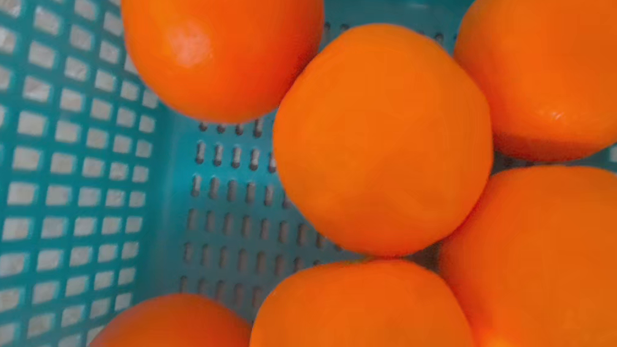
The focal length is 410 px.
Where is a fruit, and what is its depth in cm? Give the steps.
Position in the image: (380, 132)
Opposite edges: (309, 64), (459, 223)
Apparent size = √((459 - 309)² + (223 - 64)²) = 219 px
Actual size ≈ 7.4 cm
Distance from the camera = focal length × actual size / apparent size = 410 × 7.4 / 219 = 13.9 cm
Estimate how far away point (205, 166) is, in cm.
21.2
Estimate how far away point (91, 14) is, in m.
0.167
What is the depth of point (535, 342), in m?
0.126
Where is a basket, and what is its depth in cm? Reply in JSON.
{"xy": [49, 201], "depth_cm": 15.9}
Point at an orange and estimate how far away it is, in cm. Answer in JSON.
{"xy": [568, 32], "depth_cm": 13.6}
